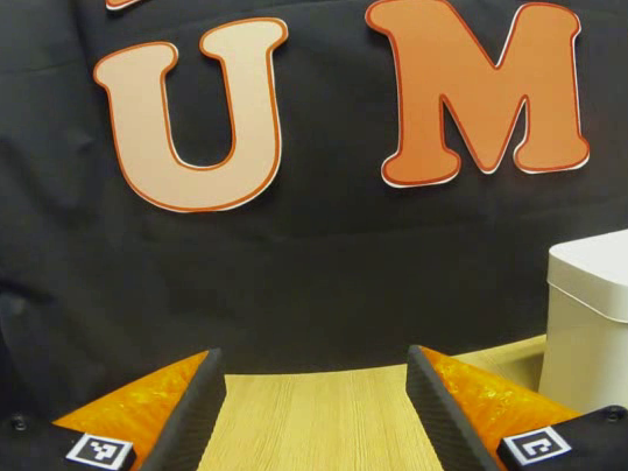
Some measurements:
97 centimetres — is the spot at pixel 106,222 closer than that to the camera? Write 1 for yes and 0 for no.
1
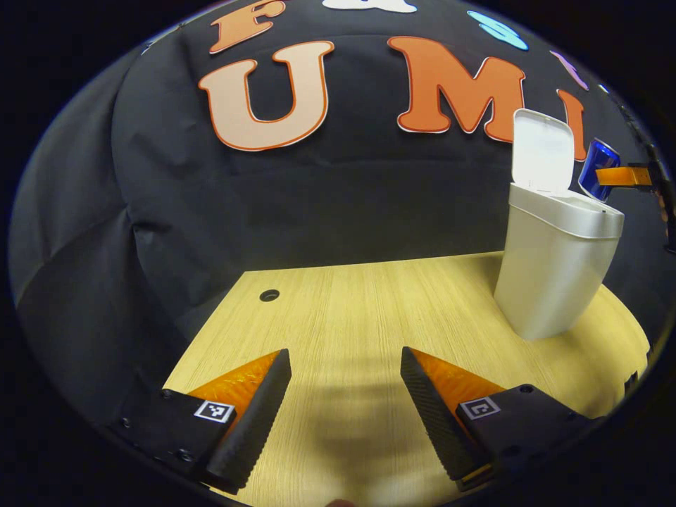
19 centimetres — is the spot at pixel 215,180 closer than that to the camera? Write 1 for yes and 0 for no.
0
